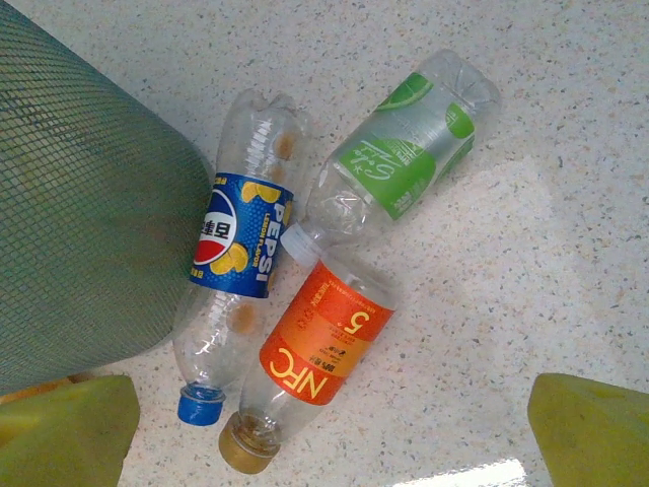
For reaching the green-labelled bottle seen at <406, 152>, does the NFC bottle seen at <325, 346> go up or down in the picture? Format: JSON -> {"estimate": "up"}
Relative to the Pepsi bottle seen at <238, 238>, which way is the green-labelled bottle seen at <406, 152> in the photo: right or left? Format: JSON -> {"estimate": "right"}
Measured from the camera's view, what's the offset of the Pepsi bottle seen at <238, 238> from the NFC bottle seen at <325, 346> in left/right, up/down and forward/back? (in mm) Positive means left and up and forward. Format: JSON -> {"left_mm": 56, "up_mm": 63, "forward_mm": 27}
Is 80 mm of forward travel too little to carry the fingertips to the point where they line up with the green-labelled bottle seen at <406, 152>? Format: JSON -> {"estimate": true}
